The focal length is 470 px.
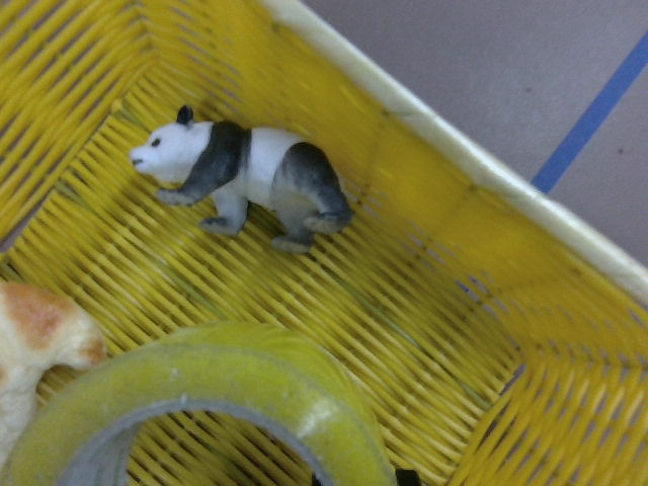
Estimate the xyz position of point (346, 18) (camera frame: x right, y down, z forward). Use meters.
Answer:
(0.011, -0.110, 0.230)

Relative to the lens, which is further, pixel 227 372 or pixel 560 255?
pixel 560 255

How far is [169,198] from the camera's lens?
181mm

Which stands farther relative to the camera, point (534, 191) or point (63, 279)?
point (63, 279)

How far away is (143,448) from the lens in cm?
20.5

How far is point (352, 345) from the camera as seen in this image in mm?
209

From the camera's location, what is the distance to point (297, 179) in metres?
0.182

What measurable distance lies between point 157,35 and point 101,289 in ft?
0.372

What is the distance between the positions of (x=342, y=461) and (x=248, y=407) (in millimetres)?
26

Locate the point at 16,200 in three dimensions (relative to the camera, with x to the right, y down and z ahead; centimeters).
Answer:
(-13.2, -1.7, 20.0)

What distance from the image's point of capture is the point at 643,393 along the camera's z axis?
0.527 feet

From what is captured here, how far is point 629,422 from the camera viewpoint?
0.524ft

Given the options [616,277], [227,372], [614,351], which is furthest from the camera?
[614,351]

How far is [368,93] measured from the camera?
0.158 metres

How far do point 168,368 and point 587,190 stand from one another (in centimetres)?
21.0

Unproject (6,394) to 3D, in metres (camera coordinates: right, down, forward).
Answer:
(-0.120, 0.058, 0.175)

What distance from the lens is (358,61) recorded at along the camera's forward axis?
154 mm

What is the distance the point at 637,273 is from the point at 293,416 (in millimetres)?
118

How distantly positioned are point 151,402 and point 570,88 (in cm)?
23.4

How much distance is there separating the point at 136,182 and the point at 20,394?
97 mm

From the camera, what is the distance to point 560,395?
185 mm

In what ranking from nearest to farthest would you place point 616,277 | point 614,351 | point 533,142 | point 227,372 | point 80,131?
1. point 227,372
2. point 616,277
3. point 614,351
4. point 80,131
5. point 533,142
